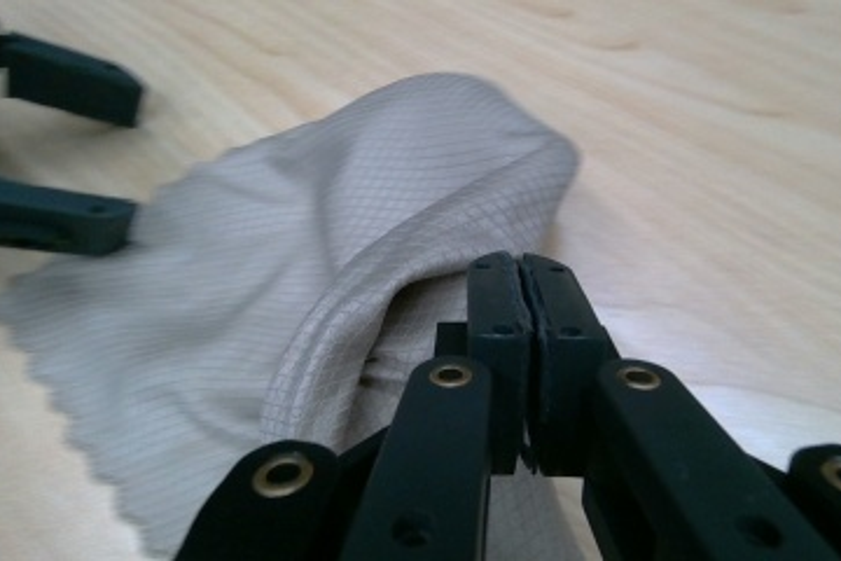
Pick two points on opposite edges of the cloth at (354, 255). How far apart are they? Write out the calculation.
Real span ≈ 17.6 cm
Edge pixels: (71, 431), (552, 133)
Span in pixels = √((552 - 71)² + (431 - 133)²) = 566 px
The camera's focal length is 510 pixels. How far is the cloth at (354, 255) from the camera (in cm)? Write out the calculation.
Distance from the camera = focal length × real span / span in pixels = 510 × 17.6 / 566 = 15.9 cm
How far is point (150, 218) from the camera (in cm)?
18.1
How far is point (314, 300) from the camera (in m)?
0.162
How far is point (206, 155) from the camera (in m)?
0.194
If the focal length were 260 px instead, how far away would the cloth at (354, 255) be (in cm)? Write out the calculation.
Distance from the camera = focal length × real span / span in pixels = 260 × 17.6 / 566 = 8.1 cm
